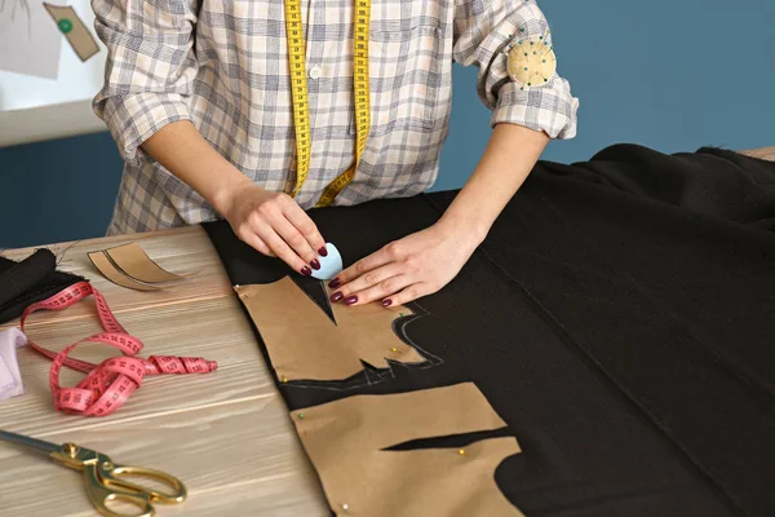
**Give me the depth of the pattern piece at 322,335.**
1.6 m.

**The pink measuring tape — depth?**
1.5 m.

**What distance is point 707,238 from the camera at?**
1.8 m.

**Estimate the true distance between the pink measuring tape at 111,370 and point 707,238.**
0.7 m.

**How far away does point 194,154 sit from the point where this was shot?**
1.8 m.

**Tell me if point 641,330 is nearer to the camera than 3 m. Write 1 for yes and 0 for no.**
1

